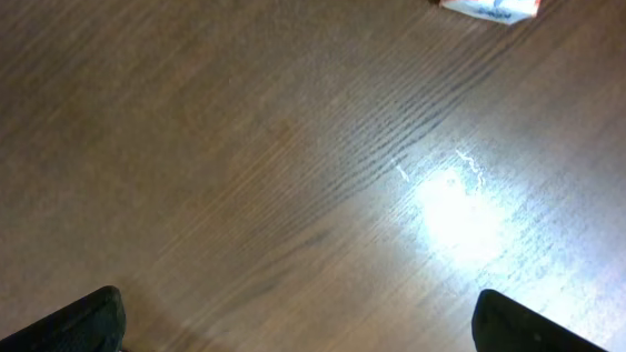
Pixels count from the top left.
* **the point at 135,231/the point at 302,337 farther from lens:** the point at 302,337
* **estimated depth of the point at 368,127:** 240 mm
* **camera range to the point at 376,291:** 271 mm
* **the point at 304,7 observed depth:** 214 mm
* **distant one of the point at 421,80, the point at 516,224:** the point at 516,224
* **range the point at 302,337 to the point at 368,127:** 158 mm
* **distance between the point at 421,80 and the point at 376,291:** 154 mm
